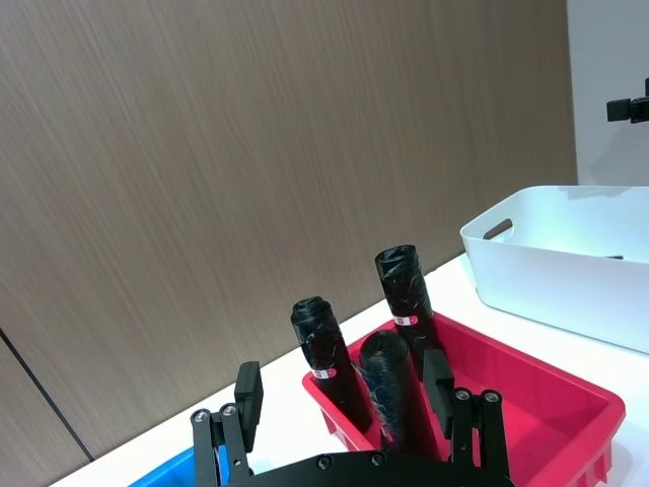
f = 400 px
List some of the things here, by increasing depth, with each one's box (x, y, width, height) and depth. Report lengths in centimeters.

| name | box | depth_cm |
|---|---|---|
| black plastic roll | [360, 331, 77, 127] | 28.1 |
| red plastic basket | [302, 315, 323, 172] | 35.5 |
| black plastic roll | [291, 296, 80, 134] | 38.0 |
| black plastic roll | [375, 245, 64, 133] | 42.0 |
| white plastic basket | [460, 186, 189, 167] | 42.1 |

